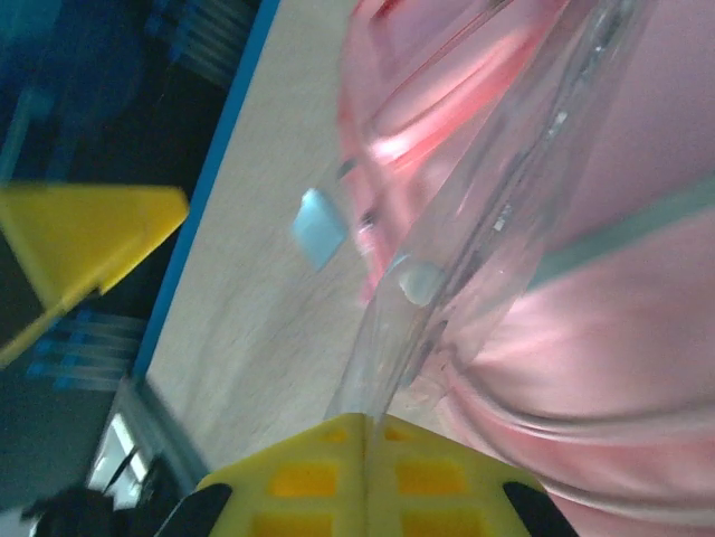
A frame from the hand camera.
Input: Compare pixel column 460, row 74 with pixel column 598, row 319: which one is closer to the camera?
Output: Pixel column 598, row 319.
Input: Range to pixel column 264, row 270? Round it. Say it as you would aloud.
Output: Fifty-one centimetres.
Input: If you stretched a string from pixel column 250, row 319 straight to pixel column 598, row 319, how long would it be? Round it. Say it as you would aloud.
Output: Forty-one centimetres.
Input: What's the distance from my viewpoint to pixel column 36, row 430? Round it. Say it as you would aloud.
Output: Sixty-seven centimetres.
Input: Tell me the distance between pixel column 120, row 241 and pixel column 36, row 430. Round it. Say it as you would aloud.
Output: Seventy-three centimetres.
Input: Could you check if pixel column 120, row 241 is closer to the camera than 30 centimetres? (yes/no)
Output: Yes.
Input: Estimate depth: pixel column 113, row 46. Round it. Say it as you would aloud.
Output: Sixty-one centimetres.
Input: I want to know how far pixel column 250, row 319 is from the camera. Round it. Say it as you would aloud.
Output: Fifty centimetres.
